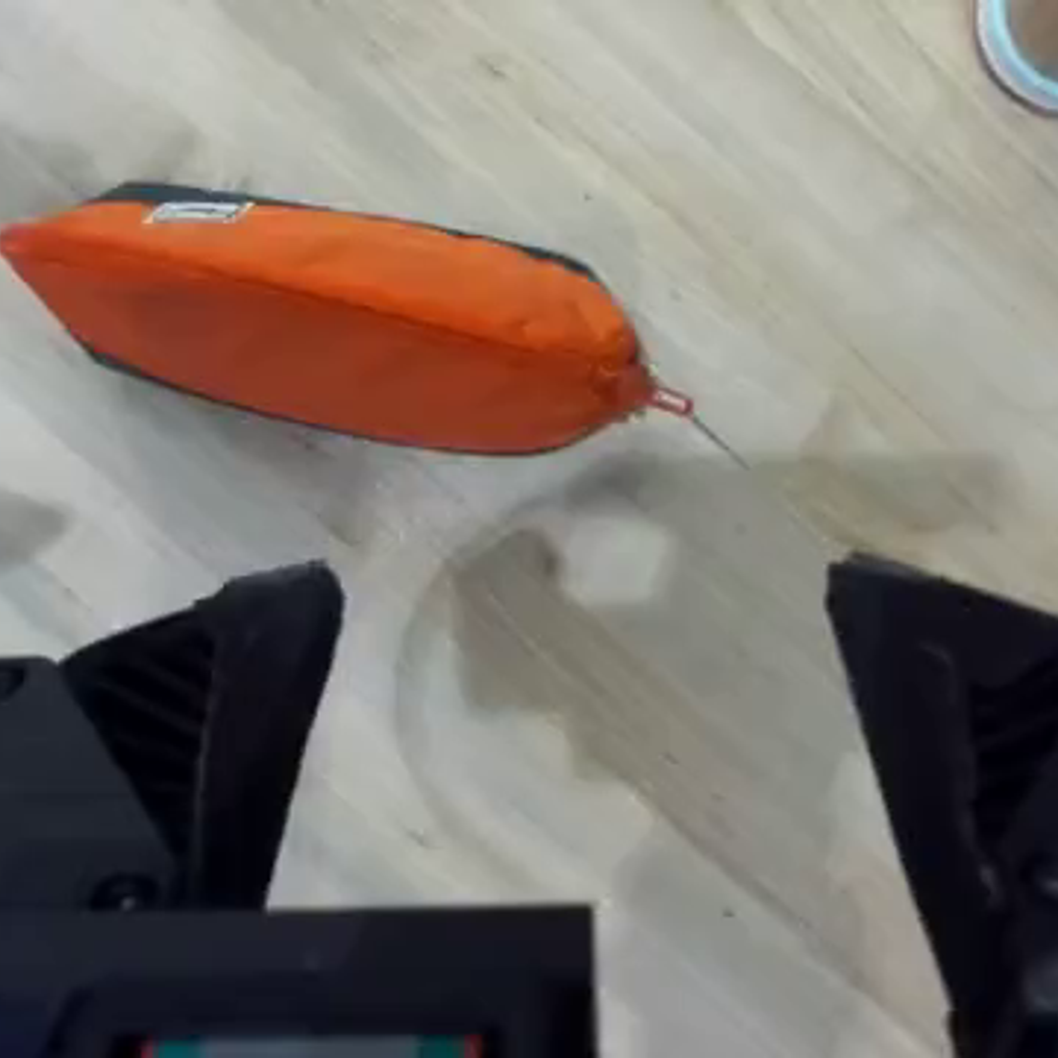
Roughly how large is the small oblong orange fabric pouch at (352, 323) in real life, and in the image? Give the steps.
Actual span ~ 23.2 cm
Endpoints: (16, 268), (648, 373)
Apparent span = sqrt((648 - 16)**2 + (373 - 268)**2) = 641 px
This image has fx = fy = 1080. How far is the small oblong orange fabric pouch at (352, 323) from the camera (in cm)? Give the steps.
Distance = focal length * actual span / apparent span = 1080 * 23.2 / 641 = 39.1 cm
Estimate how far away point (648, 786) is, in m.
0.453
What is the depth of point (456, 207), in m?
0.451
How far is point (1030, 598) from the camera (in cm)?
44.9
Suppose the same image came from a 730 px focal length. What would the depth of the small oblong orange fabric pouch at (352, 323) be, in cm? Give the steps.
Distance = focal length * actual span / apparent span = 730 * 23.2 / 641 = 26.4 cm
